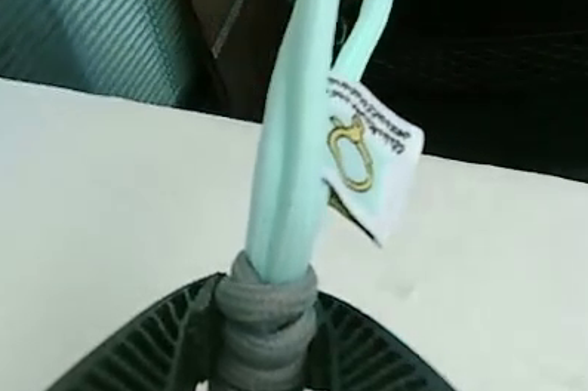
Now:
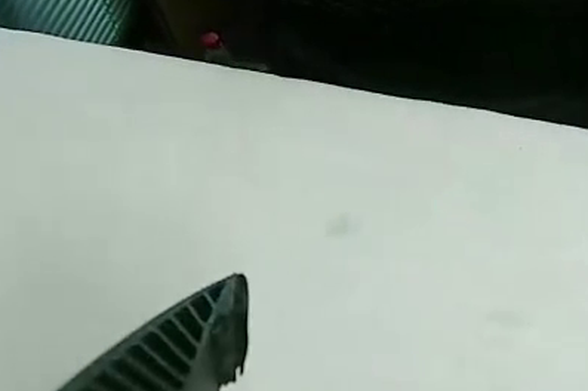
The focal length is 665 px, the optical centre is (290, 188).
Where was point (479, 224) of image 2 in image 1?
[540, 286]
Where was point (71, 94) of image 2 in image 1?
[145, 153]
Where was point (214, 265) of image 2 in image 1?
hidden
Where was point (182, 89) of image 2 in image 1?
[249, 150]
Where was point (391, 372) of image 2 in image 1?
out of view
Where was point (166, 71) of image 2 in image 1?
[234, 133]
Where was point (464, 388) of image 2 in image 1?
out of view
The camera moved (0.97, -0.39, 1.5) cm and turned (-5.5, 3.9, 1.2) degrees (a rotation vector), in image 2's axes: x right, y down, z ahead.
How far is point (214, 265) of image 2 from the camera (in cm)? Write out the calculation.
Same point in image 1: hidden, so can't triangulate
Estimated depth: about 37.9 cm
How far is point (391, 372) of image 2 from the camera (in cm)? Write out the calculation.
Same point in image 1: out of view, so can't triangulate
Estimated depth: about 34.9 cm
